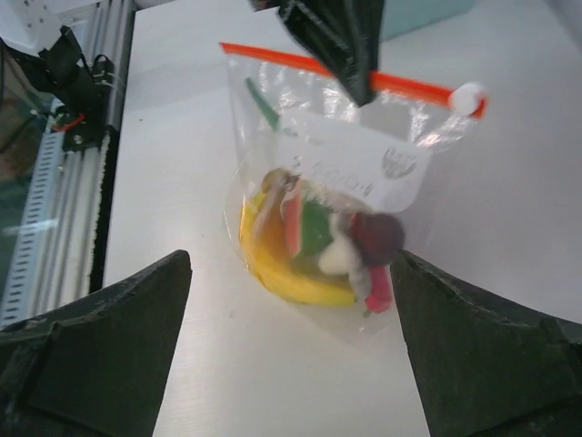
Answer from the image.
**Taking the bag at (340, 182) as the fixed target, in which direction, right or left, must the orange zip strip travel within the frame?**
left

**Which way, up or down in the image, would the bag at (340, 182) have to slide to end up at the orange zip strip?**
up

